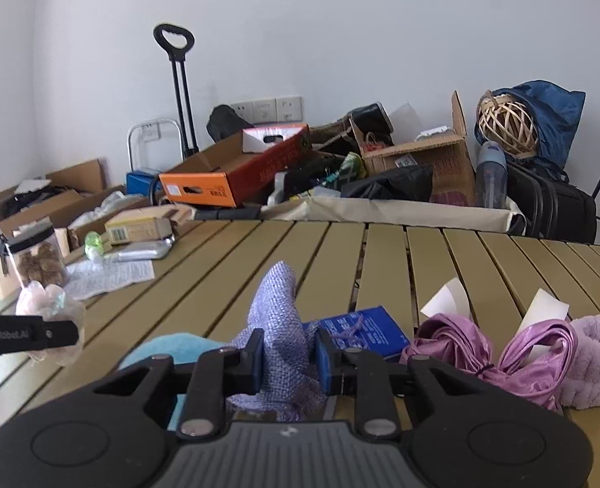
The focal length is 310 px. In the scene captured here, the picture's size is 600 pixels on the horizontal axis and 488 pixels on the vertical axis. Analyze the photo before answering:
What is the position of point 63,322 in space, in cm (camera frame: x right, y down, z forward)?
(-15.7, 5.0, 15.8)

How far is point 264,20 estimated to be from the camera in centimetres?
87.5

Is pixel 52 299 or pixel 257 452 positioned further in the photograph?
pixel 52 299

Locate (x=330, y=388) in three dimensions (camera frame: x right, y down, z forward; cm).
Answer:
(1.0, 4.4, 8.9)

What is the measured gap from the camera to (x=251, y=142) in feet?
2.913

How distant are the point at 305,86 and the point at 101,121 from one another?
973mm

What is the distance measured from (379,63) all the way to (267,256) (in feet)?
2.644

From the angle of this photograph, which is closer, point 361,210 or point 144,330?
point 144,330

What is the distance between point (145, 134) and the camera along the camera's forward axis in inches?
45.33

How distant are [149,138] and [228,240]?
0.969 meters

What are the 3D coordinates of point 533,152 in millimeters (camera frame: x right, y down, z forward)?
(666, -273, 676)

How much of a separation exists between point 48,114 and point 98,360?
178.8 centimetres

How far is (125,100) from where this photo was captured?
1103 mm

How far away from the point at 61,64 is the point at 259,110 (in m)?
1.221

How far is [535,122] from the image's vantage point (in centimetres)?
63.9

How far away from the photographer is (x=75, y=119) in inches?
46.80

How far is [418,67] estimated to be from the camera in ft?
2.717

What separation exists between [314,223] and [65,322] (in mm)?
408

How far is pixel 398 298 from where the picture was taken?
0.972 ft

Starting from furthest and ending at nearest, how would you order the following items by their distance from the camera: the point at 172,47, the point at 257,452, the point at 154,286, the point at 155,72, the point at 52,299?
the point at 155,72 > the point at 172,47 > the point at 154,286 > the point at 52,299 > the point at 257,452

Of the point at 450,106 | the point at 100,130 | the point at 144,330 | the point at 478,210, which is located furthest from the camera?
the point at 100,130

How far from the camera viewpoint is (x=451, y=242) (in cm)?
41.2

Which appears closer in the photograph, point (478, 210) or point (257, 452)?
point (257, 452)
